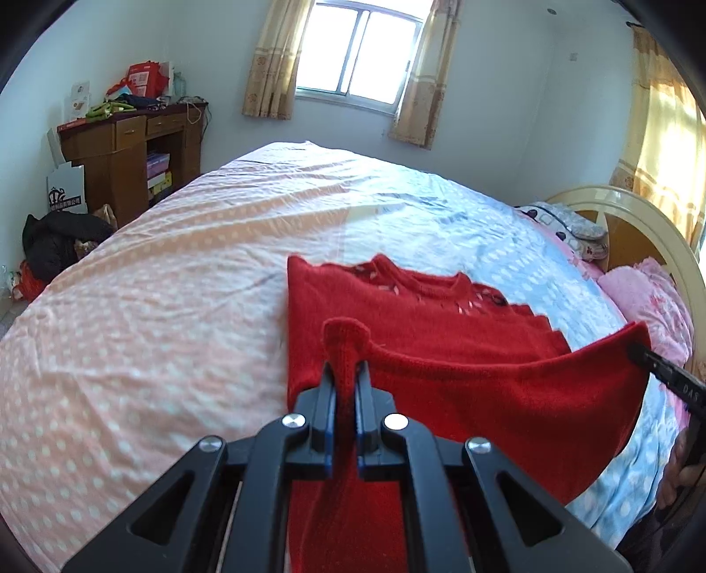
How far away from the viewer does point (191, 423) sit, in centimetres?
It's 15.7 cm away.
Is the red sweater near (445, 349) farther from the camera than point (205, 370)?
yes
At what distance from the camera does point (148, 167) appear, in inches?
Its depth is about 49.1 in.
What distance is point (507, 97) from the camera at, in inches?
Close to 61.6 in.
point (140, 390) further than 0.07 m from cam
yes
